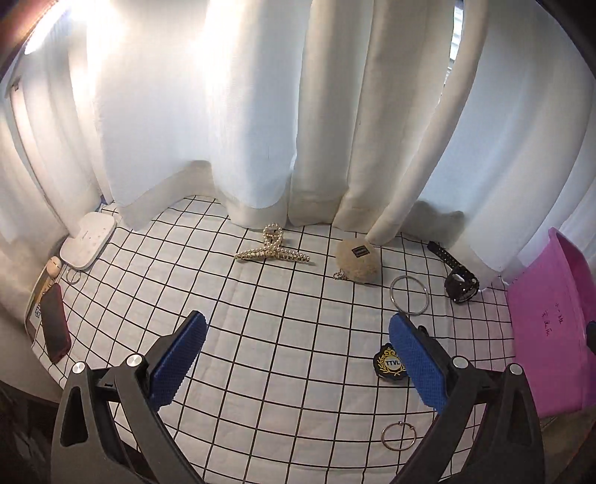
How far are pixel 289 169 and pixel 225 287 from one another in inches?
7.64

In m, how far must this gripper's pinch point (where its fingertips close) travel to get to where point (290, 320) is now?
0.180

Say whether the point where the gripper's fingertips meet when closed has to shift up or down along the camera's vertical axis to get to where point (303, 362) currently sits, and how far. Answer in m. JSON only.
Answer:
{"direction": "down", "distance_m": 0.108}

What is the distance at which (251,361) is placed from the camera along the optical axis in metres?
0.259

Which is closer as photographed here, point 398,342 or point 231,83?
point 398,342

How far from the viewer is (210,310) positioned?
29.5cm

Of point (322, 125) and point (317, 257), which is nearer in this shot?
point (322, 125)

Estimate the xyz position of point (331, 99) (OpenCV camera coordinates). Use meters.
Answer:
(0.038, -0.168, 0.215)

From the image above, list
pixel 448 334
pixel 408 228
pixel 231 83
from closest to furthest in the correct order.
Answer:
pixel 231 83 < pixel 448 334 < pixel 408 228

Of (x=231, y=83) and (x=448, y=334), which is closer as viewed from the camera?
(x=231, y=83)

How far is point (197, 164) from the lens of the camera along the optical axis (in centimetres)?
38.2

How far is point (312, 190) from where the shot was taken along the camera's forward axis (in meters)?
0.335

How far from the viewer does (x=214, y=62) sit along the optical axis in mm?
193

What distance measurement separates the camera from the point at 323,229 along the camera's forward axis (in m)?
0.407

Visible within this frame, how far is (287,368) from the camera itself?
0.258m

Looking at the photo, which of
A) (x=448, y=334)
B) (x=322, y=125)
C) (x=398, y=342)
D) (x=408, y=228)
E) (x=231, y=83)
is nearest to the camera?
(x=398, y=342)

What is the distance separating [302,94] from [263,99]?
0.044m

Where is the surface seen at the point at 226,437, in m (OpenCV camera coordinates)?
(-0.084, 0.222, 0.193)

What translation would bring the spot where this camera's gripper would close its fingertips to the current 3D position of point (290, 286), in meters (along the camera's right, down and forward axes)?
(-0.010, 0.019, 0.201)

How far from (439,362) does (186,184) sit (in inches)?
18.71

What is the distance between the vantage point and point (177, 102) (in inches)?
10.65

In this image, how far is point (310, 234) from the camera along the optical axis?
0.397 metres

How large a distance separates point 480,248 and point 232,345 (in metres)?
0.417

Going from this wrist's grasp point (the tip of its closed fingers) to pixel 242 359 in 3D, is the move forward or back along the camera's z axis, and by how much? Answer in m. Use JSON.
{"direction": "forward", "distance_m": 0.130}

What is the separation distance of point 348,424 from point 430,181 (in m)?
0.369

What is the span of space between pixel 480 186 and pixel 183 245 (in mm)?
524

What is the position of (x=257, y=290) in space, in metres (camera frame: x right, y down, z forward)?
(-0.057, 0.059, 0.323)
